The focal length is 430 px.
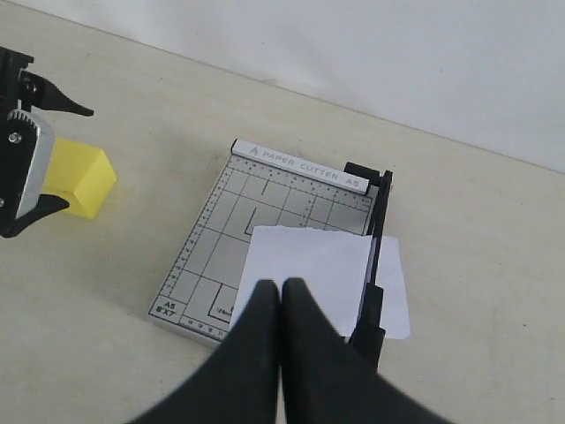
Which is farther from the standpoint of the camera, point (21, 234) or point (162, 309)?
point (21, 234)

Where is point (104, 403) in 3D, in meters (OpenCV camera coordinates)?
(-0.160, 0.199, 0.406)

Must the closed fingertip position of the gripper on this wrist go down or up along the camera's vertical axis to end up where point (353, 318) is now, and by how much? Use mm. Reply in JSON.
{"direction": "down", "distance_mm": 91}

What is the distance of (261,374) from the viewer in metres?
0.074

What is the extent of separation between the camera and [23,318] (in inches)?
17.44

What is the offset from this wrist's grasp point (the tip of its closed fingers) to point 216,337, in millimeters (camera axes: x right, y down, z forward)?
(-57, 105, 284)

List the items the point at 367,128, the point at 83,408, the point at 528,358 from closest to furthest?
the point at 83,408
the point at 528,358
the point at 367,128

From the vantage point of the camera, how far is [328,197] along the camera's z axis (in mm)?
490

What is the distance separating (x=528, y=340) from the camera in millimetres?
448

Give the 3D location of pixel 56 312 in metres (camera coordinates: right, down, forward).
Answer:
(-0.225, 0.127, 0.448)

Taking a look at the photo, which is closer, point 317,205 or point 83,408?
point 83,408

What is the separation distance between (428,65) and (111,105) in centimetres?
41.2

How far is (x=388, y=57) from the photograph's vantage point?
0.521 meters

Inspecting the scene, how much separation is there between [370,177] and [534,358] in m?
0.244

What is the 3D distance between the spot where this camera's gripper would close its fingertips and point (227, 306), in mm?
313

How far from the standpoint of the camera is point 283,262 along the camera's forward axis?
1.460 feet

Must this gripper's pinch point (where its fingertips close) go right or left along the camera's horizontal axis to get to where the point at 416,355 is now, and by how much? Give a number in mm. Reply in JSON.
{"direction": "right", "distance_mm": 137}

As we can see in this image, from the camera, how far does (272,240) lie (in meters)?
0.458

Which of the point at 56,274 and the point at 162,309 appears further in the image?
the point at 56,274

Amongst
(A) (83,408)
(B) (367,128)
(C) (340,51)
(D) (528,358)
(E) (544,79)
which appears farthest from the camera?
(B) (367,128)

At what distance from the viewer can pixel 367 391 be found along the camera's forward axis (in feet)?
0.222

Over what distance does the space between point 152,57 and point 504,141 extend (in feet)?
1.644

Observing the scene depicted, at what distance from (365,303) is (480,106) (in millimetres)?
318

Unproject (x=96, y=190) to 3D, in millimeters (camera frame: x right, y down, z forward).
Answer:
(-203, 3, 492)

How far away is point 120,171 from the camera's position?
21.33 inches

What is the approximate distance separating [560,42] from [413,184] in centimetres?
20.9

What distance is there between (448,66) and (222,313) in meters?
0.366
